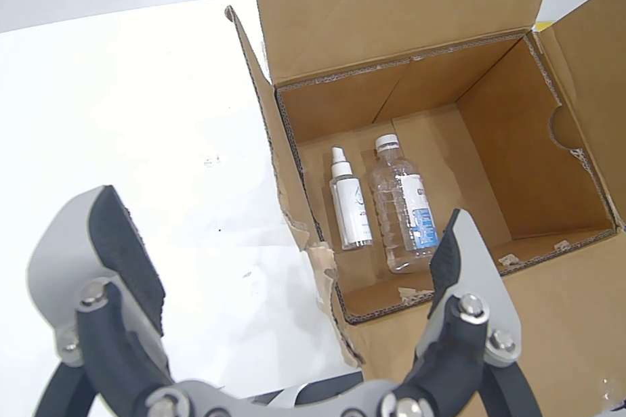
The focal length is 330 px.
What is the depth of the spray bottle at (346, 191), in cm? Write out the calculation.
Real span ≈ 13.7 cm
Endpoints: (338, 147), (358, 247)
Span in the image = √((358 - 338)² + (247 - 147)²) = 102 px
Distance from the camera = focal length × real span / span in the image = 330 × 13.7 / 102 = 44.3 cm
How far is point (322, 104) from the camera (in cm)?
37.6
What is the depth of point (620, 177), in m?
0.30
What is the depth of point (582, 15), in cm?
31.1
